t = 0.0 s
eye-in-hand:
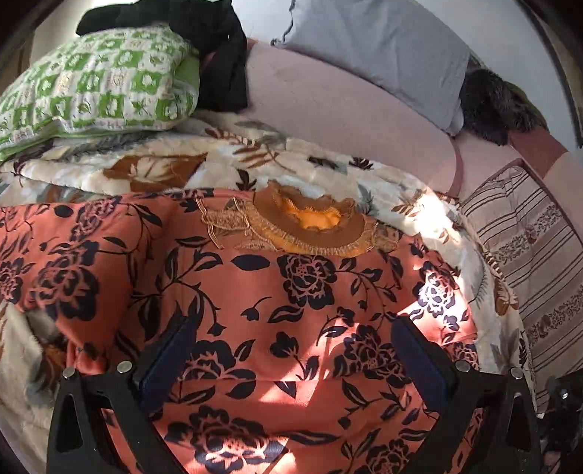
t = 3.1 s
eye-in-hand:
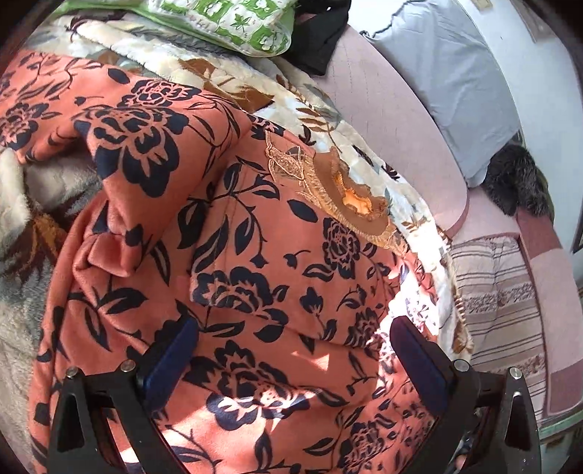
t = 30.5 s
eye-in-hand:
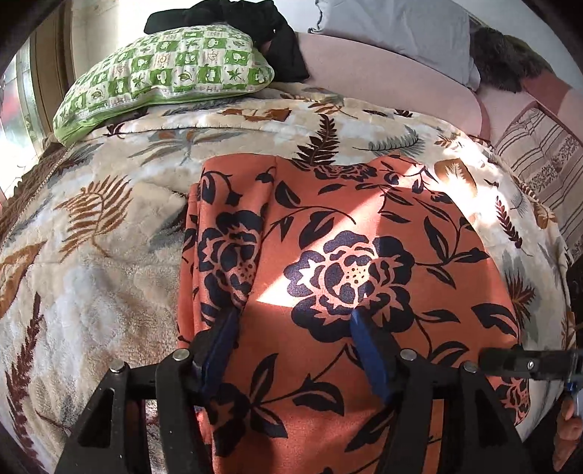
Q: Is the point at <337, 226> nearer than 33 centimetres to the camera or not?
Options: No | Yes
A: Yes
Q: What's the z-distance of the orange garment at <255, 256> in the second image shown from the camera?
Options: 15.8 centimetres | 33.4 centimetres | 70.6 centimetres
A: 15.8 centimetres
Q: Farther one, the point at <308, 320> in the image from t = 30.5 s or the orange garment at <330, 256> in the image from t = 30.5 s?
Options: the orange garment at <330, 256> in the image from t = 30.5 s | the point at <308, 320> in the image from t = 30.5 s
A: the orange garment at <330, 256> in the image from t = 30.5 s
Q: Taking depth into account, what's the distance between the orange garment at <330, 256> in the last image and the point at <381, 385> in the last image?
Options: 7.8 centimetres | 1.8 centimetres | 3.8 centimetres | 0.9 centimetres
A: 7.8 centimetres
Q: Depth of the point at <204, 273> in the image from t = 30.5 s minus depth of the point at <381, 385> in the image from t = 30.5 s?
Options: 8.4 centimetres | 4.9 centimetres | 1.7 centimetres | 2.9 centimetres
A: 4.9 centimetres
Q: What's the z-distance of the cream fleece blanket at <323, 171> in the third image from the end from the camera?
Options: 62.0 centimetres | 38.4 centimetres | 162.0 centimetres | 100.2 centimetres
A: 38.4 centimetres
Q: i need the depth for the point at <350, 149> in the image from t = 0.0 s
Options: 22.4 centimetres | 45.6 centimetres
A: 45.6 centimetres
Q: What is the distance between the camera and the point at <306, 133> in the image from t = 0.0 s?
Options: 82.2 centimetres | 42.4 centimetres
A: 42.4 centimetres
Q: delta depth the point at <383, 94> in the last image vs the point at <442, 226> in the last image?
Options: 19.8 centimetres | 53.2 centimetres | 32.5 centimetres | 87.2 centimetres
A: 32.5 centimetres
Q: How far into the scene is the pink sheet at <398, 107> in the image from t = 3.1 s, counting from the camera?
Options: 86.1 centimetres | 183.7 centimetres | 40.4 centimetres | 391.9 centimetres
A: 40.4 centimetres
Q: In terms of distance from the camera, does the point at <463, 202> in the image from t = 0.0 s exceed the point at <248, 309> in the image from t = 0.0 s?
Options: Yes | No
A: Yes
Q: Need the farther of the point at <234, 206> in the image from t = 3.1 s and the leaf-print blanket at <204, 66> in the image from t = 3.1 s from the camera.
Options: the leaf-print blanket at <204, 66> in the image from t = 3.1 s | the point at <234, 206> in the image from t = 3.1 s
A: the leaf-print blanket at <204, 66> in the image from t = 3.1 s
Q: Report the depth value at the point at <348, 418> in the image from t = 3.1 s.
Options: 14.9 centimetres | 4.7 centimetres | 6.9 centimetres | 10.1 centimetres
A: 14.9 centimetres
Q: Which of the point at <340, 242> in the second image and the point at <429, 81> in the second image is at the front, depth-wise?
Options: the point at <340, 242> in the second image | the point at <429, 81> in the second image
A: the point at <340, 242> in the second image
